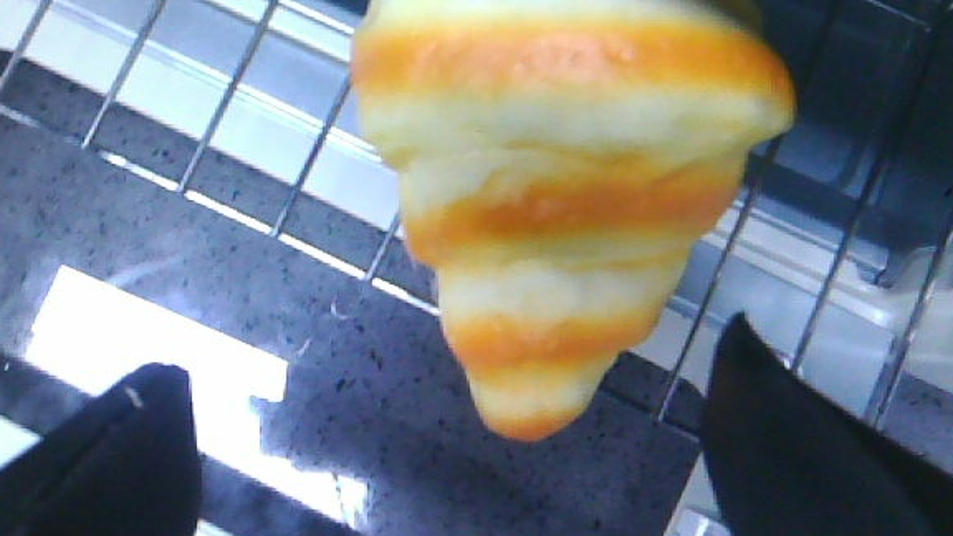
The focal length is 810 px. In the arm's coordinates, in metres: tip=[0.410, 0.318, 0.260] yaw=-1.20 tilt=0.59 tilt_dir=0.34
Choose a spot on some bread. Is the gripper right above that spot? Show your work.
Bread: at (569, 83)
Where the gripper would land: (440, 398)
Offset right in the image ≈ 0.022 m
Offset up in the image ≈ 0.053 m
Image right, in the arm's axes = (cos(yaw), sin(yaw)) = (cos(-1.20), sin(-1.20)) = (0.362, -0.932)
Image up, in the arm's axes = (-sin(yaw), cos(yaw)) = (0.932, 0.362)
Move = offset right × image right + offset up × image up = 0.022 × (0.362, -0.932) + 0.053 × (0.932, 0.362) = (0.057, -0.001) m
Target = tip + move = (0.410, 0.318) + (0.057, -0.001) = (0.467, 0.317) m
Distance to move = √(0.057² + (-0.001)²) = 0.057 m
Lined up (within 0.02 m)? 0.057 ≥ 0.02, so no
